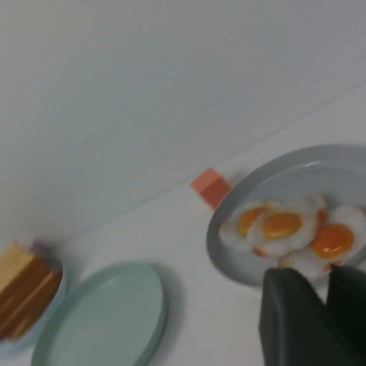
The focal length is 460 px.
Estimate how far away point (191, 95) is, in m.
0.589
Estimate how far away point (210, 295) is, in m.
0.466
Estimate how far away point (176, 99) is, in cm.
59.6
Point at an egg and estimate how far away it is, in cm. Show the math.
Pixel: (282, 226)
Edge pixels: (249, 242), (326, 211)
Apparent size = √((326 − 249)² + (242 − 211)²) = 83 px
Actual size ≈ 7.9 cm
Depth = focal length × actual size / apparent size = 460 × 7.9 / 83 = 43.8 cm
